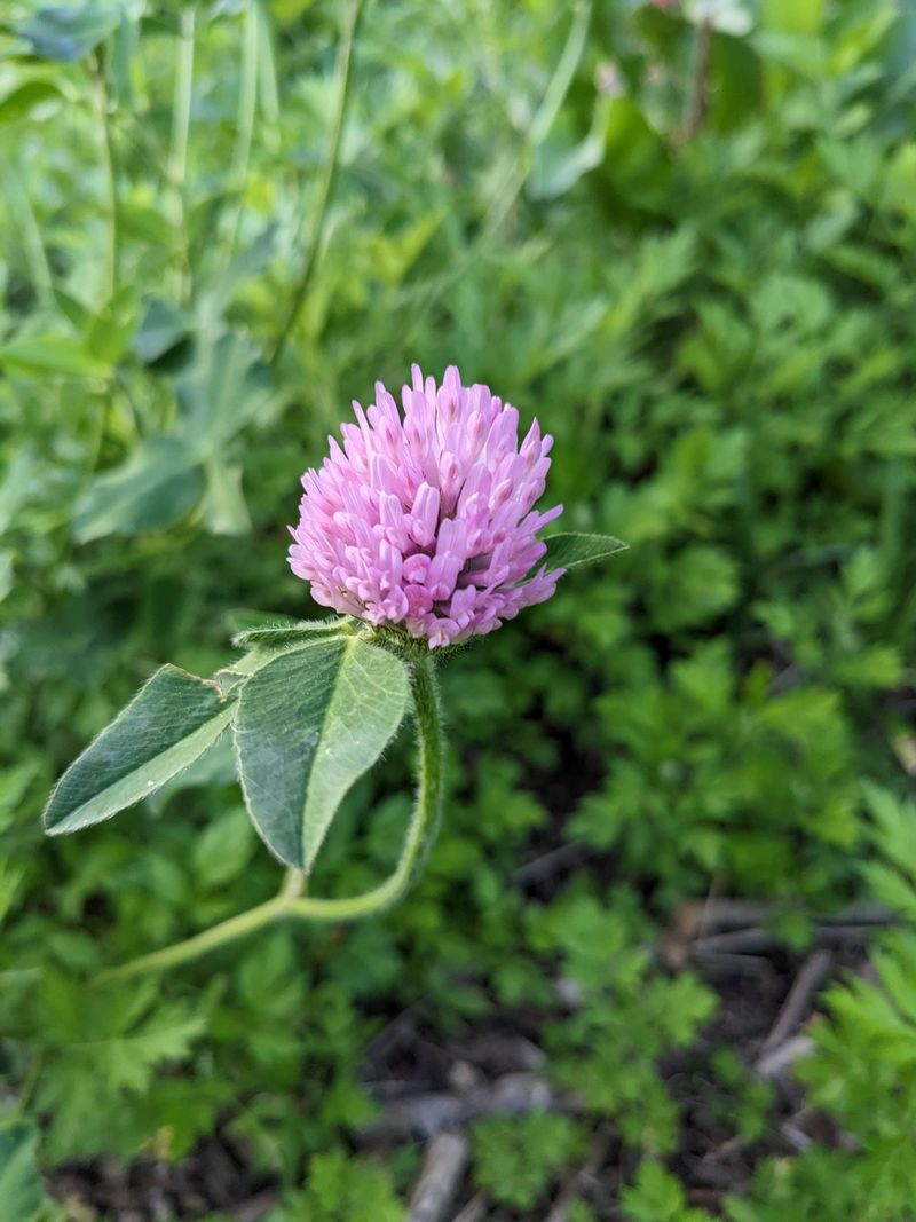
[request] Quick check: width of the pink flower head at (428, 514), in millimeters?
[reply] 26 millimeters.
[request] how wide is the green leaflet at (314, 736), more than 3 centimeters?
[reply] No.
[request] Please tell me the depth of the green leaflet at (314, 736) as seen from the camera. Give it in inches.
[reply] 5.5 inches.
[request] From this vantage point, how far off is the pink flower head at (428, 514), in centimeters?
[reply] 14.4 centimeters.
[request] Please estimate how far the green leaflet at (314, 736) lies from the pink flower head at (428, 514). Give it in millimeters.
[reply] 24 millimeters.
